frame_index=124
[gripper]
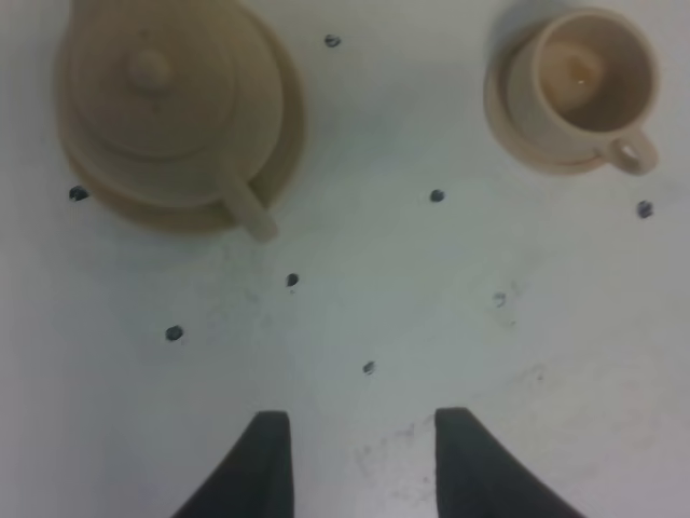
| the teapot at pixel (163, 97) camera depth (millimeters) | 231 |
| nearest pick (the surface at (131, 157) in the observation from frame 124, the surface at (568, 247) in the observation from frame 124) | surface at (131, 157) in the observation from frame 124 |
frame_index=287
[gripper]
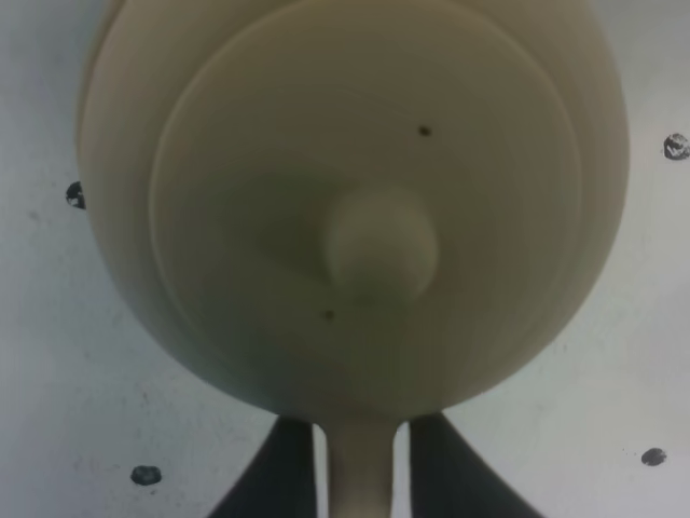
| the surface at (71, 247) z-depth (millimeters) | 150 |
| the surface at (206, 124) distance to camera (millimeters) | 87 |
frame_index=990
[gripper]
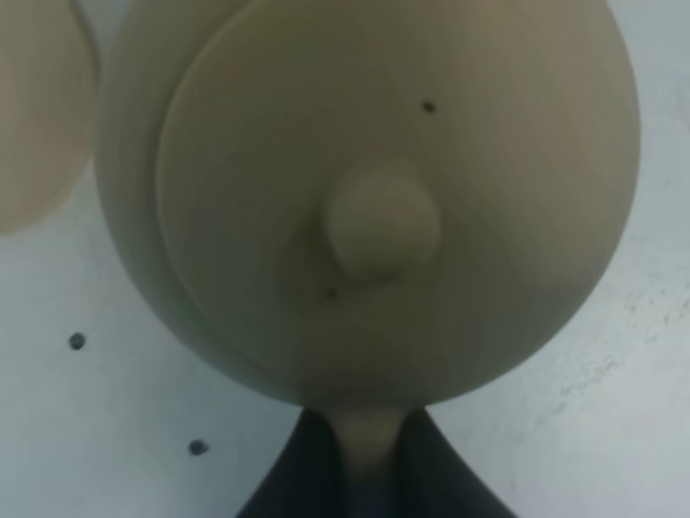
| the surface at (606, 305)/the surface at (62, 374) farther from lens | surface at (62, 374) |
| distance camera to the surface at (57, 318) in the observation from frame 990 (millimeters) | 263 |
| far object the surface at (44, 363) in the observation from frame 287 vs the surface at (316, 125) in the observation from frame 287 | surface at (44, 363) in the observation from frame 287 |
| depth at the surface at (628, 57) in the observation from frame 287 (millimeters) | 150 |
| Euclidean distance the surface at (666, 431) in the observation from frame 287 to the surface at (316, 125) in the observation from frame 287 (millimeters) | 148 |
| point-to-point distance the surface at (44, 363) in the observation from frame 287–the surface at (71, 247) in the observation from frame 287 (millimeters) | 30 |
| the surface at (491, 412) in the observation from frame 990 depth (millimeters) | 235 |
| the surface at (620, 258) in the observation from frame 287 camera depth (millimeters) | 165 |
